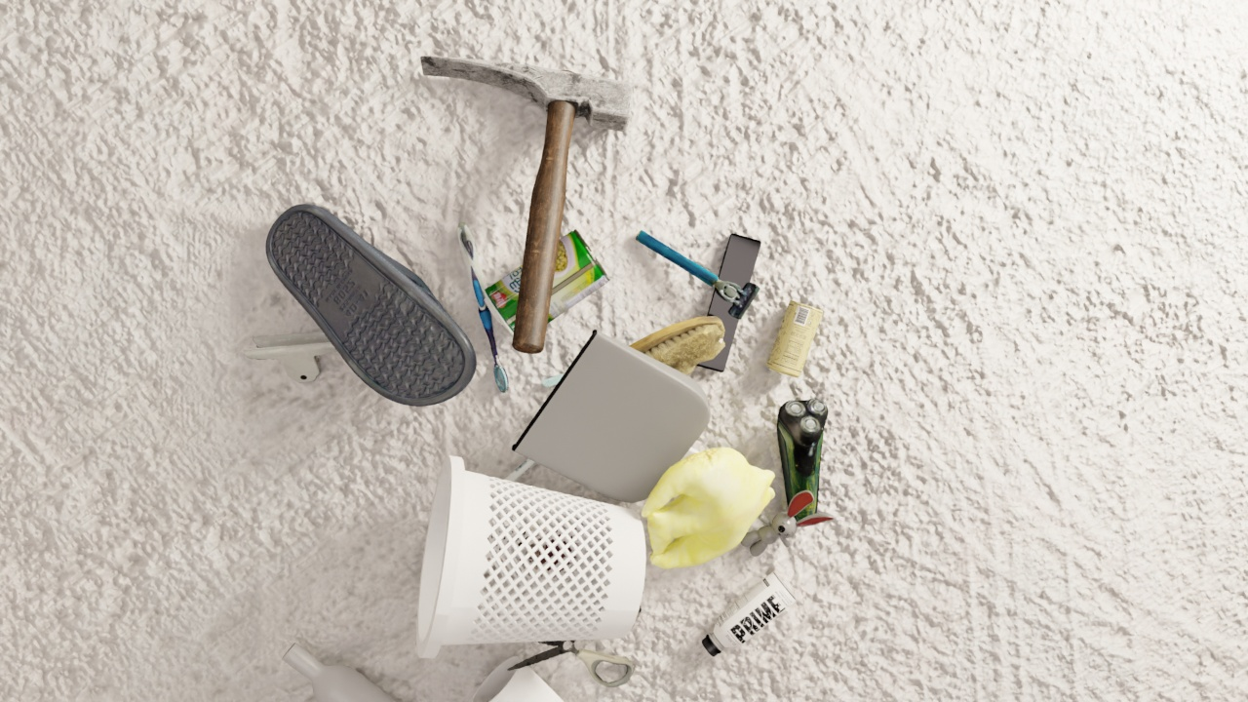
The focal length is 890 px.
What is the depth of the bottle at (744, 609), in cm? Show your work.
Opposite edges: (705, 649), (785, 586)
Real size across the view ≈ 11.6 cm
Size in the image = √((785 - 705)² + (649 - 586)²) = 102 px
Distance from the camera = focal length · real size / size in the image = 890 · 11.6 / 102 = 101.2 cm
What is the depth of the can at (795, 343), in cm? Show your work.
Opposite edges: (808, 304), (782, 374)
Real size across the view ≈ 8.1 cm
Size in the image = √((808 - 782)² + (374 - 304)²) = 75 px
Distance from the camera = focal length · real size / size in the image = 890 · 8.1 / 75 = 96.1 cm
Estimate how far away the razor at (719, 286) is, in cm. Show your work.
Opposite edges: (640, 230), (746, 309)
Real size across the view ≈ 14.2 cm
Size in the image = √((746 - 640)² + (309 - 230)²) = 132 px
Distance from the camera = focal length · real size / size in the image = 890 · 14.2 / 132 = 95.7 cm
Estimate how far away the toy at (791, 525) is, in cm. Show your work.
Opposite edges: (751, 555), (832, 516)
Real size across the view ≈ 10.0 cm
Size in the image = √((832 - 751)² + (555 - 516)²) = 90 px
Distance from the camera = focal length · real size / size in the image = 890 · 10.0 / 90 = 98.9 cm
